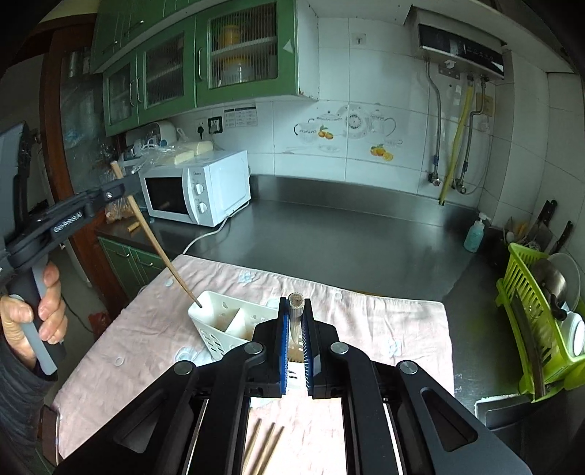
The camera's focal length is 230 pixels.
Tell me which of the spot at pixel (218, 382) and the spot at pixel (147, 342) is more distant from the lens. Answer: spot at pixel (147, 342)
Tell me which of the spot at pixel (468, 163) and the spot at pixel (410, 330) is more distant from the lens. Answer: spot at pixel (468, 163)
Tell me which of the spot at pixel (323, 116) and the spot at pixel (271, 207) is more distant from the lens. Answer: spot at pixel (271, 207)
Range to the spot at pixel (288, 89) in metres? Answer: 0.525
What's the 3D distance the spot at pixel (323, 116) to the spot at pixel (271, 207) in metres? Answer: 0.470
distance from the spot at pixel (468, 163) to the spot at pixel (218, 382) in metres? Answer: 1.065
